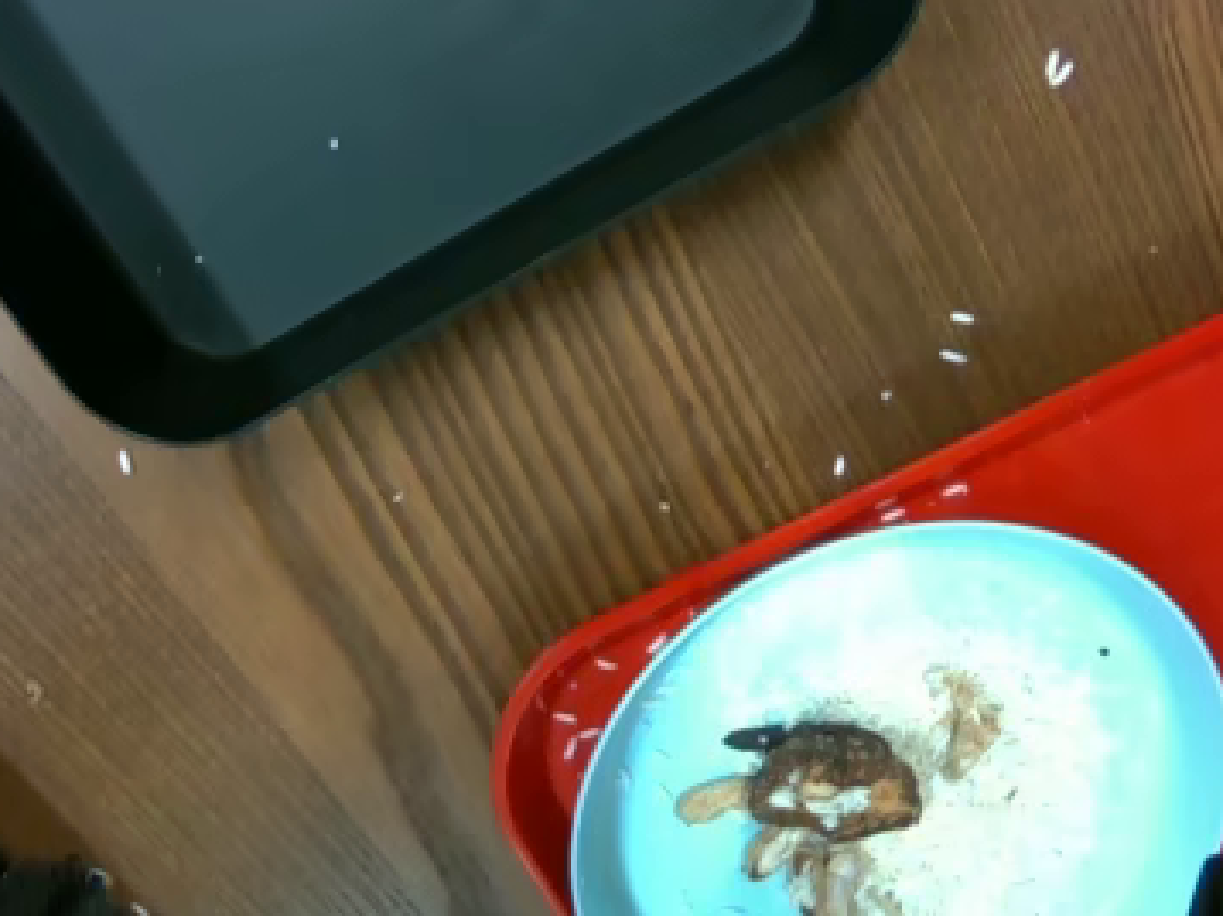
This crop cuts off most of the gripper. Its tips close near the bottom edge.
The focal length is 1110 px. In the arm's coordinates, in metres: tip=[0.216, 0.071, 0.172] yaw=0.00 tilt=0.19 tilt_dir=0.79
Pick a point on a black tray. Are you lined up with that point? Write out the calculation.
Black tray: pixel (449, 76)
Spot straight below the gripper: (549, 417)
Error right in the picture ≈ -0.020 m
Error up in the picture ≈ 0.077 m
Picture right, in the arm's axes = (cos(yaw), sin(yaw)) = (cos(0.00), sin(0.00)) = (1.000, 0.000)
Picture up, in the arm's axes = (-sin(yaw), cos(yaw)) = (0.000, 1.000)
Move = error right · picture right + error up · picture up = -0.020 · (1.000, 0.000) + 0.077 · (0.000, 1.000) = (-0.020, 0.077) m
Goal = tip + move = (0.216, 0.071) + (-0.020, 0.077) = (0.196, 0.148) m
Distance to move = √((-0.020)² + 0.077²) = 0.080 m
Lined up (within 0.02 m)? 0.080 ≥ 0.02, so no
